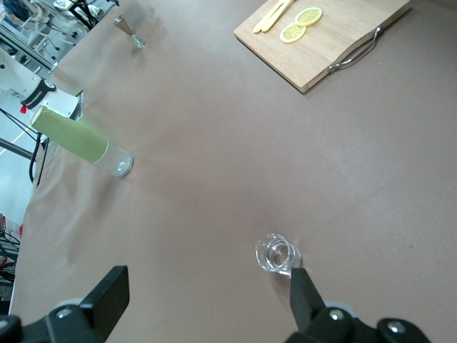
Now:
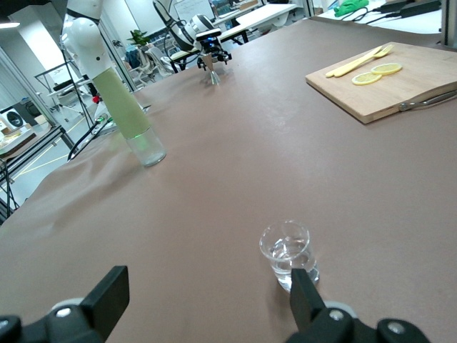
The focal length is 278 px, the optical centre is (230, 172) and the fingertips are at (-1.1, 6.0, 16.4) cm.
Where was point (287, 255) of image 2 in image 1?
[276, 248]
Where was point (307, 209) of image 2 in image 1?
[279, 198]
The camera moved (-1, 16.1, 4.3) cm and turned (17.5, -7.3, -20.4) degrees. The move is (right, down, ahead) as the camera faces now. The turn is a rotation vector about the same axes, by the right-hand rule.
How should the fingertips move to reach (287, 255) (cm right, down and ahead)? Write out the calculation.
In image 1: (276, 248)
Lens distortion: small
Without the rotation = (276, 248) rotated by (-17.5, 7.3, 20.4) degrees = (271, 374)
Disparity in y = 374 − 255 = 119 px
Pixels from centre = 374 − 172 = 202 px
Depth = (focal length × move down − pixels from centre × move ahead) ÷ disparity = (278 × 16.1 − 202 × 4.3) ÷ 119 = (4475.8 − 868.6) ÷ 119 = 3607.2 ÷ 119 = 30.3 cm
Right of the camera = (x − centre x) × depth ÷ focal length = (287 − 230) × 30.3 ÷ 278 = 6.2 cm
Down from the camera = (y − centre y) × depth ÷ focal length = (255 − 172) × 30.3 ÷ 278 = 9.0 cm
From the fingertips = (right, down, depth) − fingertips = (6.2, 9.0, 30.3) − (-1.1, 6.0, 16.4) = (7.3, 3.0, 13.9) cm
If I closed now, would that point be between the fingertips? no
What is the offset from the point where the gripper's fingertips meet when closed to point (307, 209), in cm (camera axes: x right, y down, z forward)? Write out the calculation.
In image 1: (279, 198)
Lens distortion: small
Without the rotation = (279, 198) rotated by (-17.5, 7.3, 20.4) degrees = (292, 314)
Disparity in y = 314 − 209 = 105 px
Pixels from centre = 314 − 172 = 142 px
Depth = (focal length × move down − pixels from centre × move ahead) ÷ disparity = (278 × 16.1 − 142 × 4.3) ÷ 105 = (4475.8 − 610.6) ÷ 105 = 3865.2 ÷ 105 = 36.8 cm
Right of the camera = (x − centre x) × depth ÷ focal length = (307 − 230) × 36.8 ÷ 278 = 10.2 cm
Down from the camera = (y − centre y) × depth ÷ focal length = (209 − 172) × 36.8 ÷ 278 = 4.9 cm
From the fingertips = (right, down, depth) − fingertips = (10.2, 4.9, 36.8) − (-1.1, 6.0, 16.4) = (11.3, -1.1, 20.4) cm
If I closed now, would that point be between the fingertips? no
